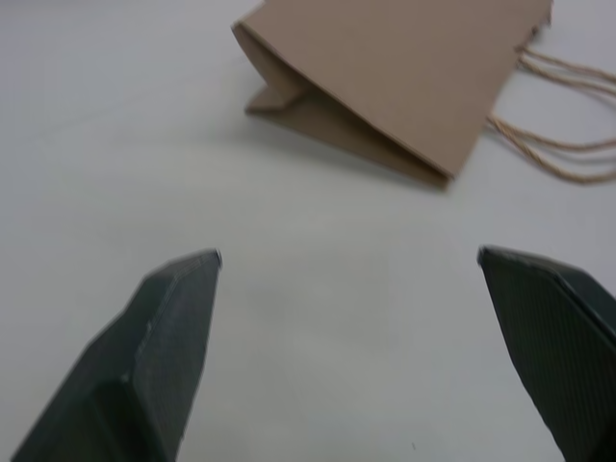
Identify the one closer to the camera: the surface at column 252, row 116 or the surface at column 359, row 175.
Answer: The surface at column 359, row 175.
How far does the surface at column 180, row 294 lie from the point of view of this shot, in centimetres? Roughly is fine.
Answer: 7 cm.
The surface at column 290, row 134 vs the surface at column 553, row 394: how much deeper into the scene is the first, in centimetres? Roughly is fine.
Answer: 19 cm.
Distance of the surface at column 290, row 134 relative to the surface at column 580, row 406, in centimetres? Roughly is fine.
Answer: 22 cm.
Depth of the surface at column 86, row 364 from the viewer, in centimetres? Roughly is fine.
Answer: 6 cm.
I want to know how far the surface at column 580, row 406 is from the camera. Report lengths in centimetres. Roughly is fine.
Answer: 6 cm.
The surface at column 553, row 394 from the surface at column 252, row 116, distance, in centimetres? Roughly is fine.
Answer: 25 cm.
